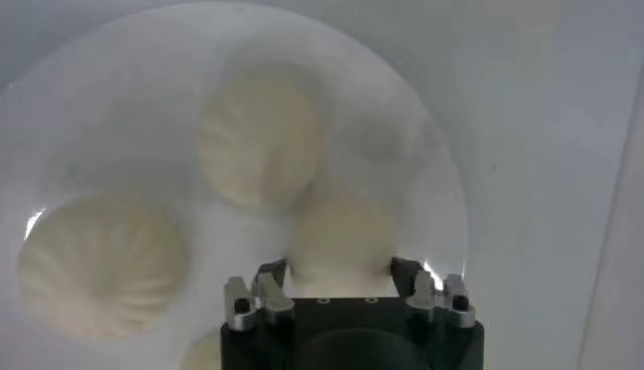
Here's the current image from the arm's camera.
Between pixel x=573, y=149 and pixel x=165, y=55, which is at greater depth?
pixel x=573, y=149
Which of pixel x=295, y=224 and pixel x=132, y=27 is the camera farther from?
pixel x=295, y=224
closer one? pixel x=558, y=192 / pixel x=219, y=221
pixel x=219, y=221
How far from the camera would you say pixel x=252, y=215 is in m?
0.24 m
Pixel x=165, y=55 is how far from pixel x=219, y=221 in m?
0.11 m
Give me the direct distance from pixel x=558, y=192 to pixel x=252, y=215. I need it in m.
0.28 m
